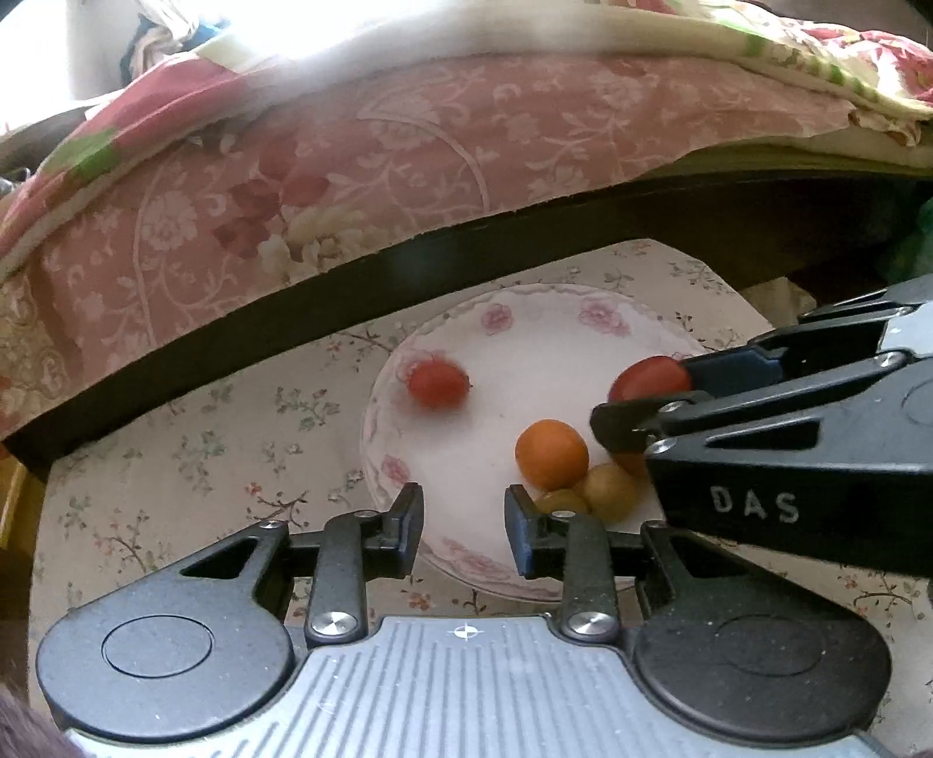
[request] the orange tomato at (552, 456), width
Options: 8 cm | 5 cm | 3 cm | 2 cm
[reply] 3 cm
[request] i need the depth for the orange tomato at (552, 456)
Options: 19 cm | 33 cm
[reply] 19 cm
